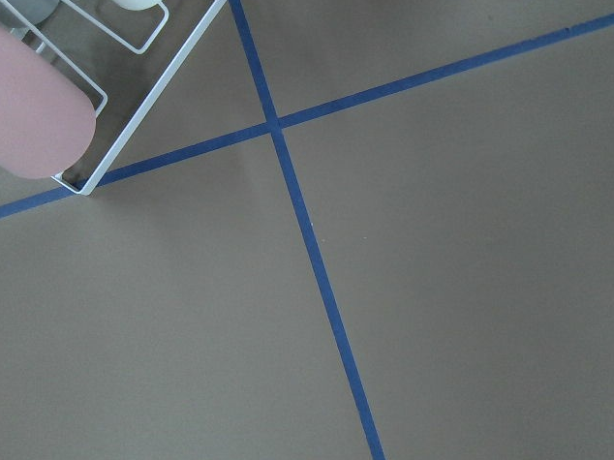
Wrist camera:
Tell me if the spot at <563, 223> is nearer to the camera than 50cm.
Yes.
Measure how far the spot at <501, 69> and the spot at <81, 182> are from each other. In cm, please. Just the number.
37.1
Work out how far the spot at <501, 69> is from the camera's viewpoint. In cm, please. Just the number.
38.6
